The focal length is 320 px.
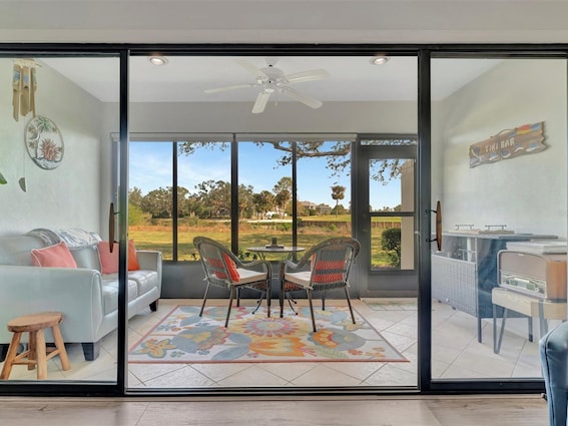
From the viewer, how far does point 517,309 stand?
226cm

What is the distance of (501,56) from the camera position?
216 centimetres

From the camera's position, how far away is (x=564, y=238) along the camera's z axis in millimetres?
2182

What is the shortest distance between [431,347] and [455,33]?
79.7 inches

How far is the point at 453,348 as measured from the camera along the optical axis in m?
2.27

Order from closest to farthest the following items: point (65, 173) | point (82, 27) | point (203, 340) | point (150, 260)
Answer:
point (82, 27), point (65, 173), point (203, 340), point (150, 260)

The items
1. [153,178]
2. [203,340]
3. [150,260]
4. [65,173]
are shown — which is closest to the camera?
[65,173]

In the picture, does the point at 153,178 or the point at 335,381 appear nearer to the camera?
the point at 335,381

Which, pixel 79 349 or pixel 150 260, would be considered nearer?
pixel 79 349

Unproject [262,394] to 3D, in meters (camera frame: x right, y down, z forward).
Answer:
(-0.14, 1.16, 2.04)

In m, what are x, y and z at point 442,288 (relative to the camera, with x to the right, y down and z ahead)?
(1.10, 0.52, 2.26)

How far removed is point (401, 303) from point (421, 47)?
324 cm

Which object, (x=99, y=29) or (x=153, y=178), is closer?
(x=99, y=29)

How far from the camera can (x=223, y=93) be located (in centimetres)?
428

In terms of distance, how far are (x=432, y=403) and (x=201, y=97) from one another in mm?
4169

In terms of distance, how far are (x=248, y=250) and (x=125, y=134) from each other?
7.76 feet

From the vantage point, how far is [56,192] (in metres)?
2.31

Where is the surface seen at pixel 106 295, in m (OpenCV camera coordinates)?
(-1.32, 0.61, 2.32)

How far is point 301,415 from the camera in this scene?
1.83 metres

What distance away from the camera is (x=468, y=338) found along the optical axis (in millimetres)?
2362

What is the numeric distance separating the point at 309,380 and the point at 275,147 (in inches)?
130

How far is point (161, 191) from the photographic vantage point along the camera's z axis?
462cm

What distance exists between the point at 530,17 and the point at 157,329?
3912 millimetres
